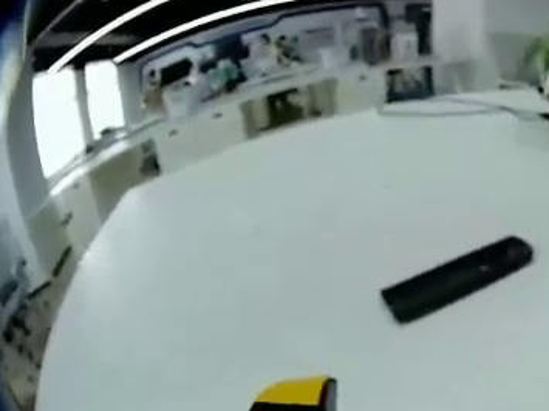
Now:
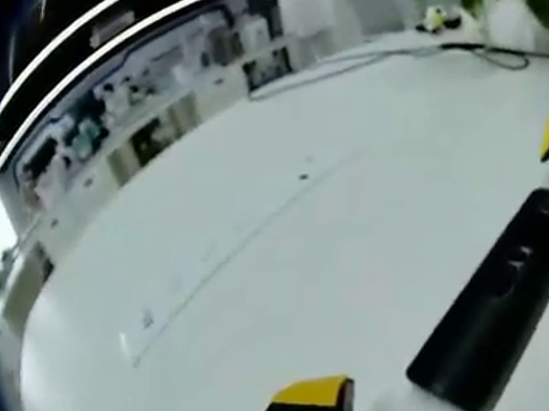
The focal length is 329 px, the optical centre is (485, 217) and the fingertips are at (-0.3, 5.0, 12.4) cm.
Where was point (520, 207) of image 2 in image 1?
[497, 245]
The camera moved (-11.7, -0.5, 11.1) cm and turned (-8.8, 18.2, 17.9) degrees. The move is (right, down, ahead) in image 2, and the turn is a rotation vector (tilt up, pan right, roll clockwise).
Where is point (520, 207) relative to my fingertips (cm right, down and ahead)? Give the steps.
Match in image 1: (497, 245)
Lens distortion: small
With the camera's turn undone = (497, 245) rotated by (8.8, -18.2, -17.9) degrees = (392, 206)
Parallax in x = 392 - 520 = -128 px
Pixels from centre = 392 - 485 = -93 px
Depth = (focal length * move right - pixels from centre * move ahead) / parallax = (329 * (-11.7) - (-93) * 11.1) / (-128) = (-3849.3 - (-1032.3)) / (-128) = -2817 / (-128) = 22.0 cm
Right of the camera = (x - centre x) * depth / focal length = (520 - 485) * 22.0 / 329 = 2.3 cm
Down from the camera = (y - centre y) * depth / focal length = (207 - 217) * 22.0 / 329 = -0.7 cm
From the fingertips = (right, down, depth) - fingertips = (2.3, -0.7, 22.0) - (-0.3, 5.0, 12.4) = (2.6, -5.7, 9.6) cm
Between the fingers? no
